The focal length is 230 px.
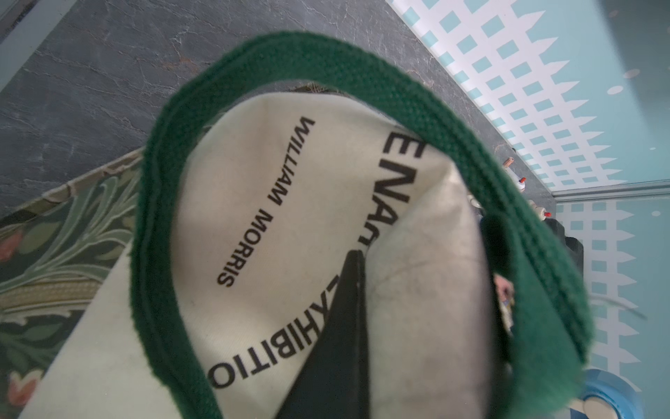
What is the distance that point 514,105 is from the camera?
568 mm

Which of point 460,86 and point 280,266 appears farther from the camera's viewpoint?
point 460,86

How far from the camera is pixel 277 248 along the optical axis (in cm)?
10.8

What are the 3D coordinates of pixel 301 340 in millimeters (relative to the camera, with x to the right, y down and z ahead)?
(-17, 57, 104)

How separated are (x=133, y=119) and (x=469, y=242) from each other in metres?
0.306

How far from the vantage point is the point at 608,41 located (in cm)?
40.6

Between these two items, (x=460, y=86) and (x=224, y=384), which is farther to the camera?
(x=460, y=86)

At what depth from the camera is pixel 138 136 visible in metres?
0.232

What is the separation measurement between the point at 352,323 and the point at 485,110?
0.698m

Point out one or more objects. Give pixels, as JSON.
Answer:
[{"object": "tote bag", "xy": [253, 182]}, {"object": "green handle", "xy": [327, 61]}]

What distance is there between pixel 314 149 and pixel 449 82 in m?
0.549

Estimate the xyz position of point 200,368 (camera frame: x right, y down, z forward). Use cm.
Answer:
(-6.0, 6.7, 10.1)

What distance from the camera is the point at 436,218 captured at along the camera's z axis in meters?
0.068

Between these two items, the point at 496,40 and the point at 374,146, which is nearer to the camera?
the point at 374,146

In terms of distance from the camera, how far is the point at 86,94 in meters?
0.218

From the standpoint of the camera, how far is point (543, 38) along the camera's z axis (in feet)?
1.398

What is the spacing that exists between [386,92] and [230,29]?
0.298 metres

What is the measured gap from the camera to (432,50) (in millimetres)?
492
